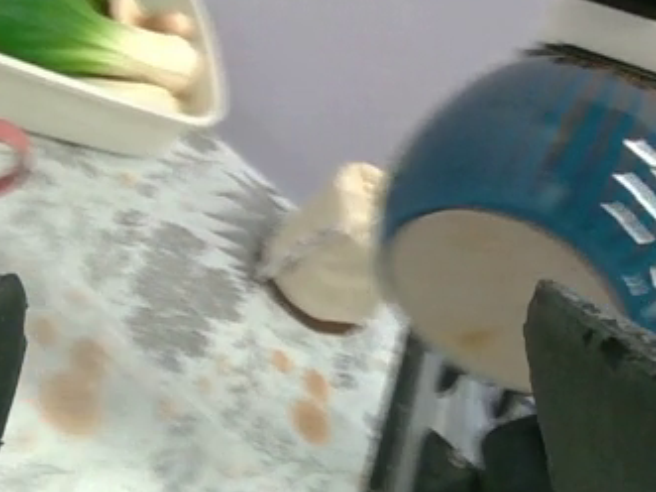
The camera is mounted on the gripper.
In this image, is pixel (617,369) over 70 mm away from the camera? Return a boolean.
True
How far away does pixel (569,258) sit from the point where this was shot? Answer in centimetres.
I'd say 20.1 cm.
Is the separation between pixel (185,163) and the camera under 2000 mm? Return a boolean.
True
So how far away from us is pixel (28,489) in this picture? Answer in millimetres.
About 510 mm from the camera.
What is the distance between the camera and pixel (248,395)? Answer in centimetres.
The camera is 68.1 cm from pixel (248,395).
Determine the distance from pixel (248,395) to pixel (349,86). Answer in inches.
It's about 14.0 in.
